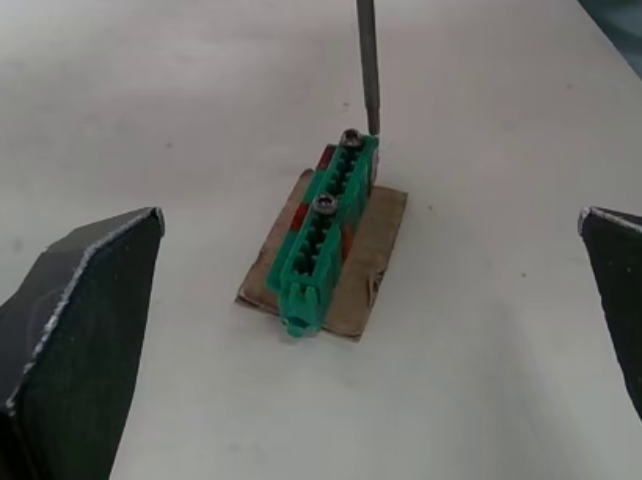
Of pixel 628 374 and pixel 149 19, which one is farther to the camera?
pixel 149 19

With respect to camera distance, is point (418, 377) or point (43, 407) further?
point (418, 377)

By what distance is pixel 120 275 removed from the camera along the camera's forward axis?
0.270 feet

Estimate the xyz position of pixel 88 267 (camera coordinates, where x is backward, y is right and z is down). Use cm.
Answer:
(-7.3, -2.7, 0.3)

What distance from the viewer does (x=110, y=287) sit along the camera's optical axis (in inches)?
3.11

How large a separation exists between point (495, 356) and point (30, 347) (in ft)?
0.297

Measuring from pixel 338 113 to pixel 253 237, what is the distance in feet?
0.157

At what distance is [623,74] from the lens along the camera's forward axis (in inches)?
7.14

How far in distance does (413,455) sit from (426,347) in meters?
0.022

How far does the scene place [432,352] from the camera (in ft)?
0.417

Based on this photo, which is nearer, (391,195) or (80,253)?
(80,253)

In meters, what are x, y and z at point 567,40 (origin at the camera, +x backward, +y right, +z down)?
(-0.193, 0.079, -0.064)

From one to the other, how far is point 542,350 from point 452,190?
4.6cm

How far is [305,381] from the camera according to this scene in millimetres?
124

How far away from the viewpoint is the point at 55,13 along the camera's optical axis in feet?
0.682

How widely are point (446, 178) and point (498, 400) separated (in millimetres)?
59

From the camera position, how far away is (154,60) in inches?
7.48

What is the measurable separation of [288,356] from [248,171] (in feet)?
0.175

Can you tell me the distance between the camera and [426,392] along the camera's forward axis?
4.78 inches

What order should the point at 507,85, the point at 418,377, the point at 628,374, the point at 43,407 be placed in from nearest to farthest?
the point at 43,407 → the point at 628,374 → the point at 418,377 → the point at 507,85

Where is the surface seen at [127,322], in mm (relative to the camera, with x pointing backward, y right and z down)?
(-87, -26, 11)

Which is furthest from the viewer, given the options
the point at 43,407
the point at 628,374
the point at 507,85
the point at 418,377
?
the point at 507,85

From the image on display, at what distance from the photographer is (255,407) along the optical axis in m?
0.121
